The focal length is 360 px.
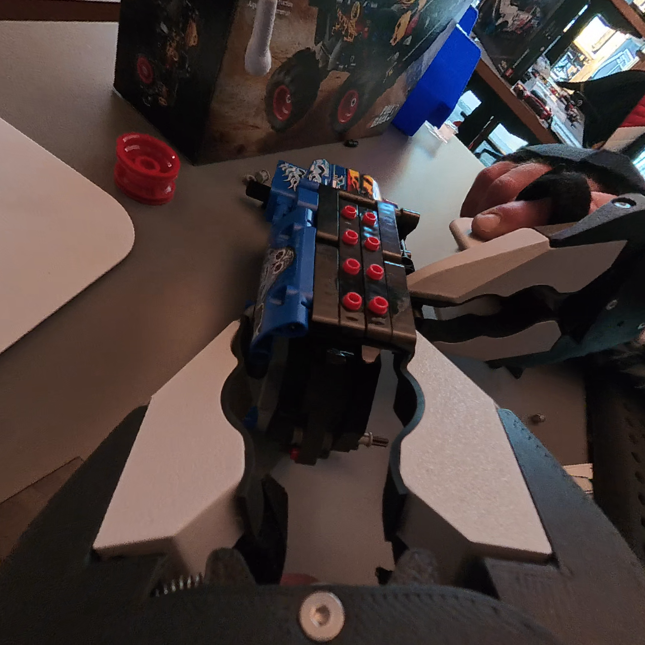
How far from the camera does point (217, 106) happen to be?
22.5cm

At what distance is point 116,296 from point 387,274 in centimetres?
12.6

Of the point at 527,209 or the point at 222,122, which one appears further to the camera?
the point at 222,122

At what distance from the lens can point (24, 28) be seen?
238 millimetres

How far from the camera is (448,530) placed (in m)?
0.06

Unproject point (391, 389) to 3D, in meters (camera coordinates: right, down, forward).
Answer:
(0.044, 0.045, 0.229)

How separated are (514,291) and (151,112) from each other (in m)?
0.23

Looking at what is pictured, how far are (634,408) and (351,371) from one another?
1.244 feet

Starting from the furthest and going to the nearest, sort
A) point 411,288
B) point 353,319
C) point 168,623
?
1. point 411,288
2. point 353,319
3. point 168,623

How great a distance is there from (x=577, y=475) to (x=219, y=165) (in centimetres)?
35.4

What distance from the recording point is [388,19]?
276mm

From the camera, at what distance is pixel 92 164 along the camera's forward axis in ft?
0.68

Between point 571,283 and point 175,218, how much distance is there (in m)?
0.21

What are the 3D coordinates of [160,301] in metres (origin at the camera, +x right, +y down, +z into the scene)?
(-0.080, -0.008, 0.182)

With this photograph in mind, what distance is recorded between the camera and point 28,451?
124 mm

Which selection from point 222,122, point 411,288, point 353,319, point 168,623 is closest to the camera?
point 168,623

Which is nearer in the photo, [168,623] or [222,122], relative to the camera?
[168,623]

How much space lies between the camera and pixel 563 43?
86.32 inches

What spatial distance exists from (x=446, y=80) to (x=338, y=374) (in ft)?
1.36

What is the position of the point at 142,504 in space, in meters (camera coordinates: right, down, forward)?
(-0.033, 0.034, 0.064)

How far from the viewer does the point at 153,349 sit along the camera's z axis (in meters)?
0.17

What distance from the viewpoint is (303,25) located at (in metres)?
0.22

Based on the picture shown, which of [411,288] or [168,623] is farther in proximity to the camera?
[411,288]
